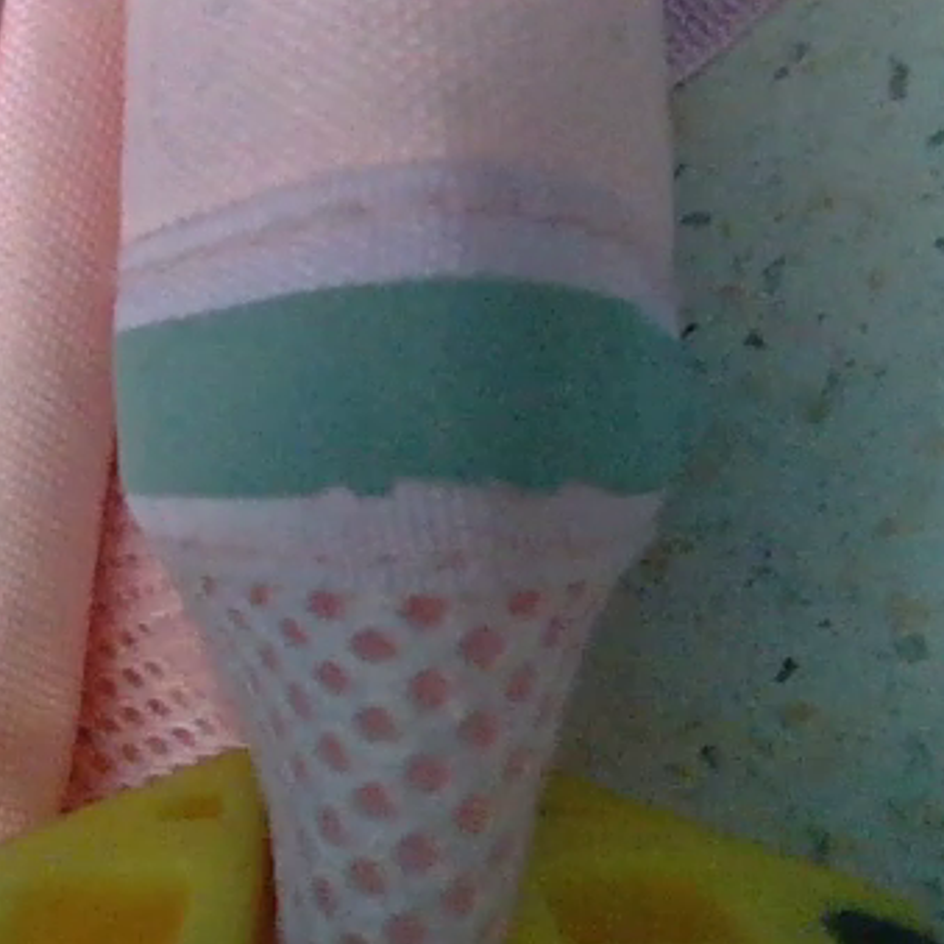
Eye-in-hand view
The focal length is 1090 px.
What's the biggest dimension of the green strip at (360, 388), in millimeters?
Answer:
33
